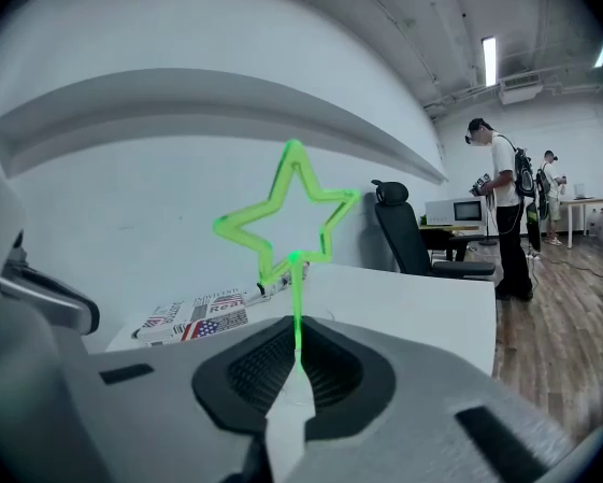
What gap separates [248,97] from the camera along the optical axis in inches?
19.02

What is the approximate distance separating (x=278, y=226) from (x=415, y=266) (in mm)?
778

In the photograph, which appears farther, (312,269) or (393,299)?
(312,269)

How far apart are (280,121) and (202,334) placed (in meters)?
0.83

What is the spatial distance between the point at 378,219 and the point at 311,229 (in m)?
0.36

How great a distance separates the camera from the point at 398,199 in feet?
2.99

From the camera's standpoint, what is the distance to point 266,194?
594mm

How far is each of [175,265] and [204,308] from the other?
0.593ft

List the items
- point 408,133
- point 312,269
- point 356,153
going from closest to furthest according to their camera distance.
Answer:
1. point 312,269
2. point 356,153
3. point 408,133

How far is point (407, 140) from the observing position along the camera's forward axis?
1.18m

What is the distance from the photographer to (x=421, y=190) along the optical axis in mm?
1792

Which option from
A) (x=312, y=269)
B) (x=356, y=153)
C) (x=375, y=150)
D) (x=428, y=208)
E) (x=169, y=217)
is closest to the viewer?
(x=169, y=217)

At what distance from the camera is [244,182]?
54.7cm

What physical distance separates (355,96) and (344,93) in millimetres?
114

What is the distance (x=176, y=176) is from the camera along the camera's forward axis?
0.41 meters

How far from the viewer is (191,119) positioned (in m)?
0.42

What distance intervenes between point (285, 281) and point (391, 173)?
1315 millimetres

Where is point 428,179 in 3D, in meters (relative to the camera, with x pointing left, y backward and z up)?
(-1.997, -2.090, 0.963)

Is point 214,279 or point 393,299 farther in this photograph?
point 214,279

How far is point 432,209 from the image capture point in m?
1.37

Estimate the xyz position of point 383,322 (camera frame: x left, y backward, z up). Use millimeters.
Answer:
(-154, -271, -152)

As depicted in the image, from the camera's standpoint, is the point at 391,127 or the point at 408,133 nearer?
the point at 391,127

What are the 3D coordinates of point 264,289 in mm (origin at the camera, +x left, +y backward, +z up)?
(107, -463, -143)
